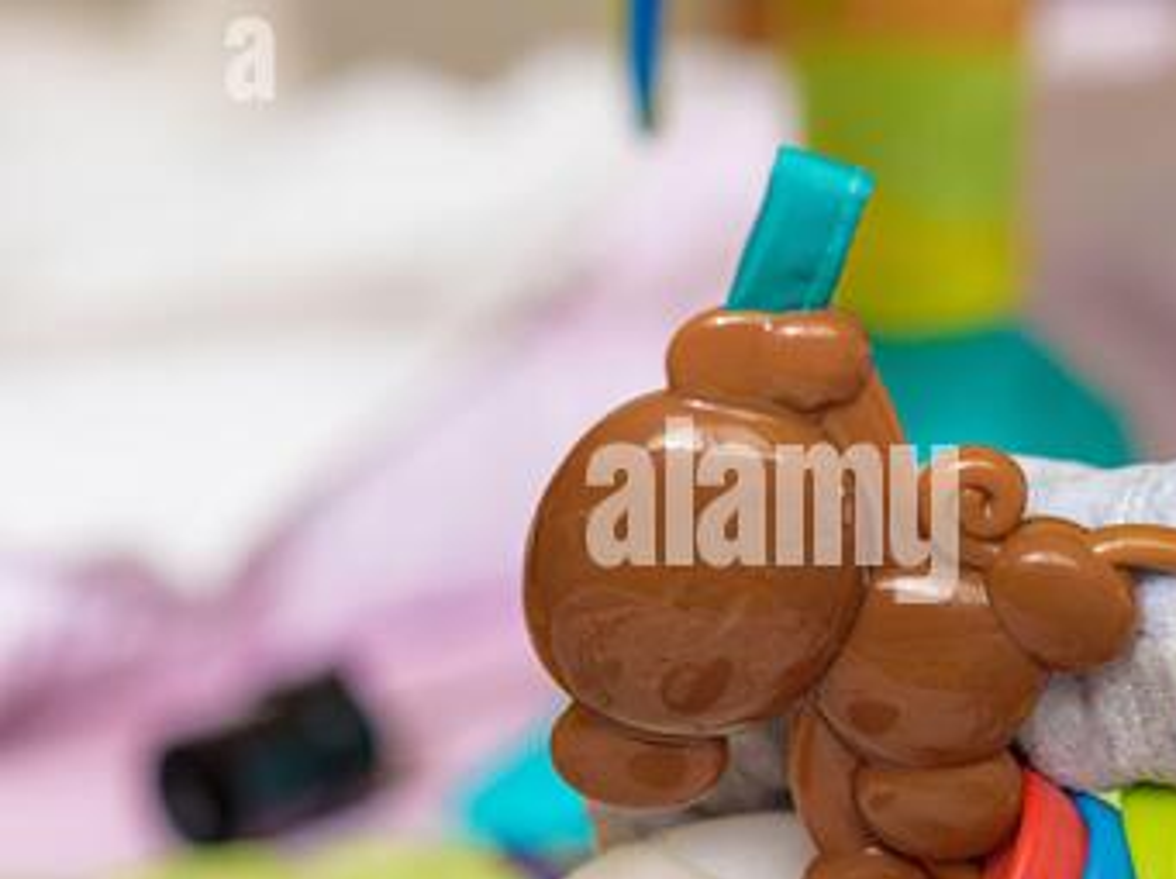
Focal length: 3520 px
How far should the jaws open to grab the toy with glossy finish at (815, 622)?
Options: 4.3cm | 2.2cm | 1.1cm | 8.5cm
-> 8.5cm
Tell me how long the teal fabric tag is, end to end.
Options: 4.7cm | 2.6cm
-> 2.6cm
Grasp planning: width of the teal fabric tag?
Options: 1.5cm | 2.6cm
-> 1.5cm
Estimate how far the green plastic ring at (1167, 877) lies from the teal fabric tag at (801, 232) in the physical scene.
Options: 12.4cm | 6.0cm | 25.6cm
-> 12.4cm
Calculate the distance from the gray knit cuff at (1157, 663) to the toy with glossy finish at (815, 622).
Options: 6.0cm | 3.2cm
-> 6.0cm
